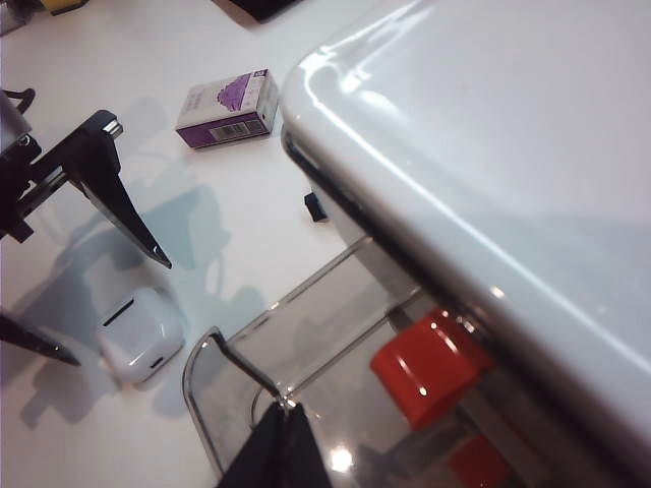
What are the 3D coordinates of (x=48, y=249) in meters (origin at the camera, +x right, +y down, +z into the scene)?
(-0.232, 0.006, 0.380)

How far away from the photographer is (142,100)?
0.482 metres

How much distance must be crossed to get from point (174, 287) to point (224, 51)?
29.0cm

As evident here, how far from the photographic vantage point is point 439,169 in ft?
0.256

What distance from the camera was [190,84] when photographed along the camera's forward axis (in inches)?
18.36

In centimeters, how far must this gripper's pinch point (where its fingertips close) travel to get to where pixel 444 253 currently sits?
5.1

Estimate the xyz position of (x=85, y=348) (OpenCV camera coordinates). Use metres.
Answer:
(-0.159, 0.069, 0.301)

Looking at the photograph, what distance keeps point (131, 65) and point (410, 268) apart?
0.565 meters

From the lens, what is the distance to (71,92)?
0.557 m

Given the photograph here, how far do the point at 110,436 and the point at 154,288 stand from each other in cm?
9.5

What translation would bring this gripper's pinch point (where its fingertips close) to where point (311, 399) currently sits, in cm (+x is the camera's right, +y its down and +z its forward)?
(-0.1, 3.9, 13.1)

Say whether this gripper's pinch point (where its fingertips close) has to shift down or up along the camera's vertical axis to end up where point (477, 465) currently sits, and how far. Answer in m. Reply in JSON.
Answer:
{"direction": "down", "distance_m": 0.039}

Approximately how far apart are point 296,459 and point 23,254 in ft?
1.303

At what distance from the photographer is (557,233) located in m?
0.065

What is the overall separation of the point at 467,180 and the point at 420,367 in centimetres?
3.6

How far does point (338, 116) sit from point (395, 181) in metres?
0.024

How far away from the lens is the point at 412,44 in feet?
0.334

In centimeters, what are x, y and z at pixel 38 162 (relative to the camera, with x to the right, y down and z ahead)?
(-16.9, -4.6, 26.8)

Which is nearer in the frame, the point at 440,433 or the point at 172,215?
the point at 440,433

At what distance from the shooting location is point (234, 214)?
0.330m

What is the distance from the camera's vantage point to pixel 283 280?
28.0 centimetres

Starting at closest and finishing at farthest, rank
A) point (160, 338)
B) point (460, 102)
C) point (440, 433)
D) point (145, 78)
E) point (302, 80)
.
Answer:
point (460, 102) < point (302, 80) < point (440, 433) < point (160, 338) < point (145, 78)

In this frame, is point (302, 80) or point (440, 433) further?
point (440, 433)

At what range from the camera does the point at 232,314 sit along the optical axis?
277mm

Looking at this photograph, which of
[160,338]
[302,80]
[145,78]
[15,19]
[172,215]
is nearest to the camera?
[302,80]

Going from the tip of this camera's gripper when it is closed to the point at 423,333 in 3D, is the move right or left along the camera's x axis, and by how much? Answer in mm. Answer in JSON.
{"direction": "right", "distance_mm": 27}

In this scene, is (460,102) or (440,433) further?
(440,433)
